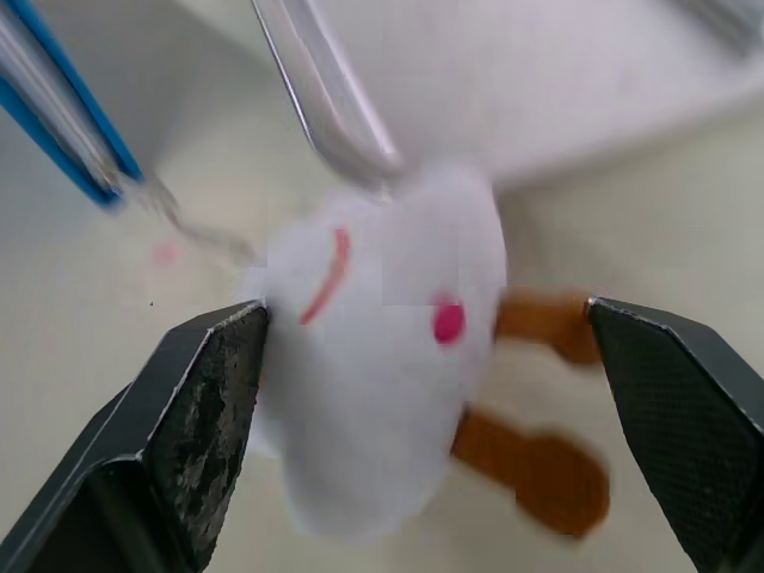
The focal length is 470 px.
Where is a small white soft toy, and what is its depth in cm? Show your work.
Position in the image: (382, 357)
Opposite edges: (372, 200), (387, 533)
Span in the image = sqrt((387 - 372)**2 + (533 - 200)**2) = 333 px
Real span ~ 7.0 cm
Distance from the camera = focal length * real span / span in the image = 470 * 7.0 / 333 = 9.9 cm
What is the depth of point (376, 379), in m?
0.09
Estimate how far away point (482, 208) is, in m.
0.10
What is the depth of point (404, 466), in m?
0.09
